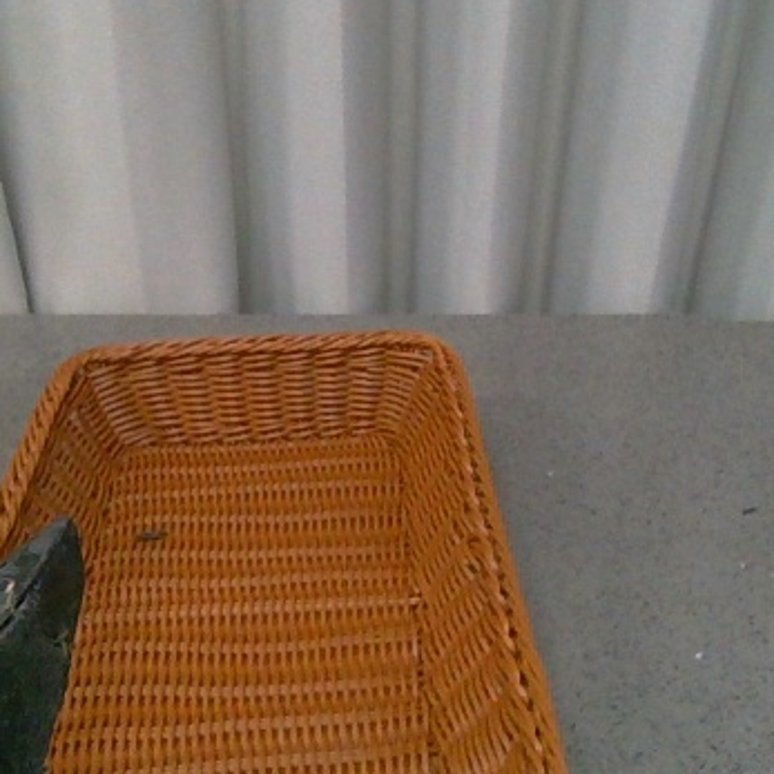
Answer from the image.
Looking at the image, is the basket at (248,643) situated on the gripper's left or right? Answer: left
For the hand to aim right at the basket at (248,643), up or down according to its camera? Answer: down
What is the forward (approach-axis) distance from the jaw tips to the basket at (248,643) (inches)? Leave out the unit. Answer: 9
